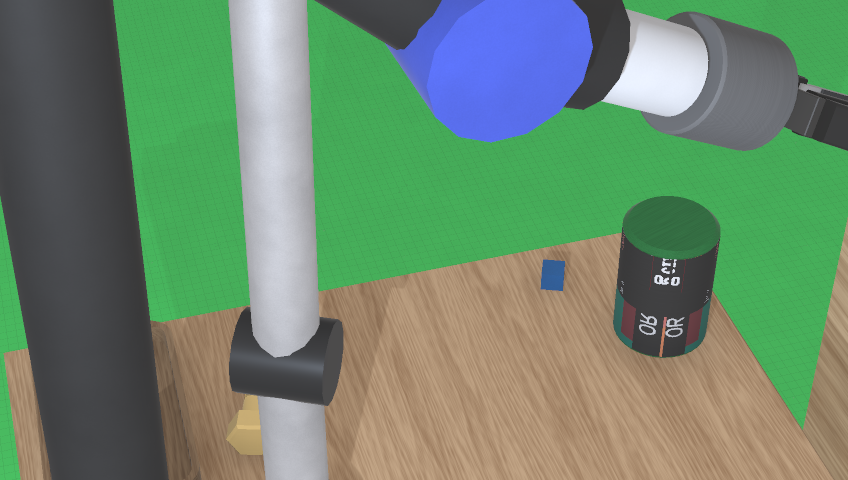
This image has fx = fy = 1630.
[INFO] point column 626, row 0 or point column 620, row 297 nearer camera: point column 620, row 297
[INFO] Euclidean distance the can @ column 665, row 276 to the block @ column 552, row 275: 0.13 meters
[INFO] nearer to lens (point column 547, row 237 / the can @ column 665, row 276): the can @ column 665, row 276
